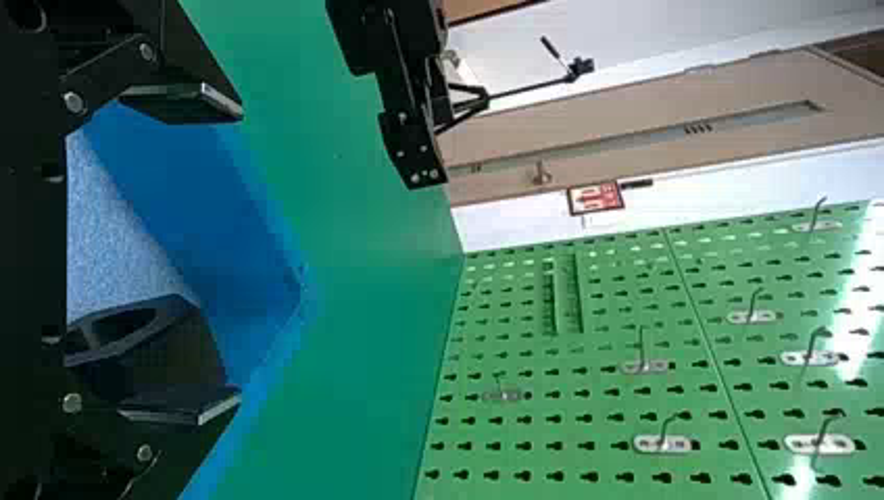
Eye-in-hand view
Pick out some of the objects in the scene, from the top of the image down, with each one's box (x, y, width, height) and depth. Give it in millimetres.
1. red exit sign: [567, 181, 58, 34], 1710 mm
2. metal pegboard hook: [792, 196, 50, 39], 955 mm
3. green pegboard: [415, 204, 469, 296], 756 mm
4. metal pegboard hook: [728, 288, 50, 37], 814 mm
5. metal pegboard hook: [621, 325, 48, 50], 795 mm
6. metal pegboard hook: [780, 327, 58, 48], 720 mm
7. metal pegboard hook: [482, 371, 43, 31], 829 mm
8. metal pegboard hook: [784, 408, 73, 61], 618 mm
9. metal pegboard hook: [634, 410, 58, 44], 675 mm

